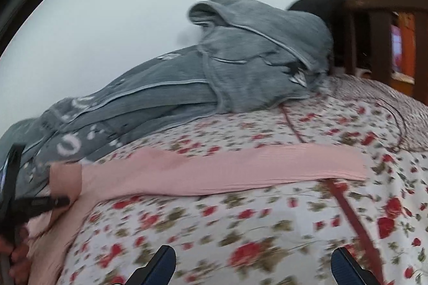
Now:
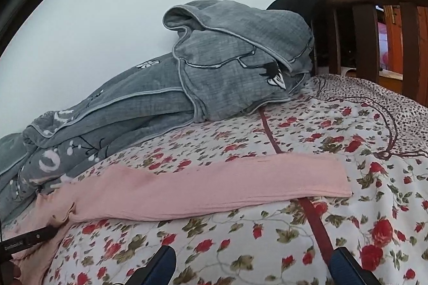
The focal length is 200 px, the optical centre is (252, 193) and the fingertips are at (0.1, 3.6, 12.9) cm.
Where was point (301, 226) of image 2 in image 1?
[328, 200]
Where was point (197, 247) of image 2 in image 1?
[238, 215]
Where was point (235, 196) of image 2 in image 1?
[269, 176]
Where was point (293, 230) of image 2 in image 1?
[321, 203]
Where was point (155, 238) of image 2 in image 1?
[194, 210]
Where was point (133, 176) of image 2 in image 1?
[163, 158]
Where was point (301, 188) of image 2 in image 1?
[325, 171]
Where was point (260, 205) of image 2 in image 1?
[291, 183]
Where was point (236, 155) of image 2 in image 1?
[264, 143]
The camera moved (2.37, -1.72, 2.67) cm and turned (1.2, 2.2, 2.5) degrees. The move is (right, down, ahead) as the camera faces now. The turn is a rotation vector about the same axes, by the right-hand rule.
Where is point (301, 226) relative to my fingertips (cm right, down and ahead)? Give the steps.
In image 1: (328, 200)
Lens distortion: small
Without the rotation = (328, 200) rotated by (-1.2, -2.2, -2.5) degrees = (320, 201)
Shift in y = 201 - 226 = -25 px
Pixels from centre = 201 - 193 = 8 px
Depth = (focal length * move down - pixels from centre * move ahead) / shift = (200 * (-1.72) - 8 * 2.67) / (-25) = (-344 - 21.36) / (-25) = -365.36 / (-25) = 14.6 cm
Right of the camera ≈ 3.7 cm
Down from the camera ≈ 2.5 cm
Offset = (right, down, depth) - fingertips = (3.7, 2.5, 14.6) - (0.1, 3.6, 12.9) = (3.6, -1.1, 1.7) cm
Between the fingers? no
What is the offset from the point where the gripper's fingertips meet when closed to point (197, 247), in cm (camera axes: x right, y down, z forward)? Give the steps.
In image 1: (238, 215)
Lens distortion: too large to triangulate
Estimated depth ≈ 14.0 cm
Right of the camera ≈ -4.1 cm
Down from the camera ≈ 4.0 cm
Offset = (right, down, depth) - fingertips = (-4.1, 4.0, 14.0) - (0.1, 3.6, 12.9) = (-4.2, 0.4, 1.1) cm
Between the fingers? maybe
